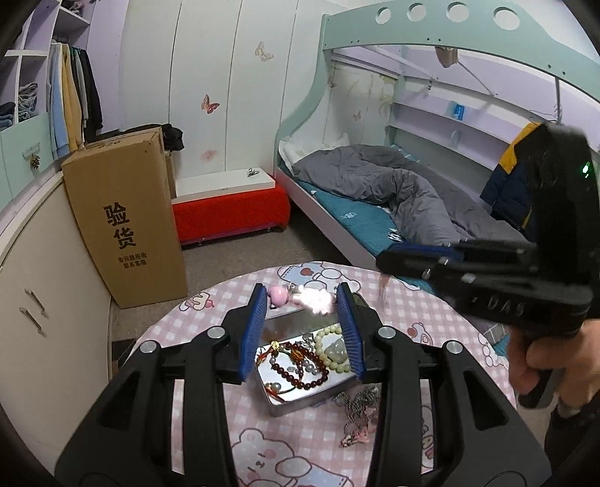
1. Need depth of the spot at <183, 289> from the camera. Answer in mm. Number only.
1092
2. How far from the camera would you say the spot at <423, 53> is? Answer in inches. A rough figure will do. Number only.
55
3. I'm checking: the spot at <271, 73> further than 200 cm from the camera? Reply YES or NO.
NO
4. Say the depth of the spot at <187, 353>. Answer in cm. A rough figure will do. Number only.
6
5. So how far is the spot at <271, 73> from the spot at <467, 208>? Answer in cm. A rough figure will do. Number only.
150
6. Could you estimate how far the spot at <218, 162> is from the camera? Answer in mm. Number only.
1508
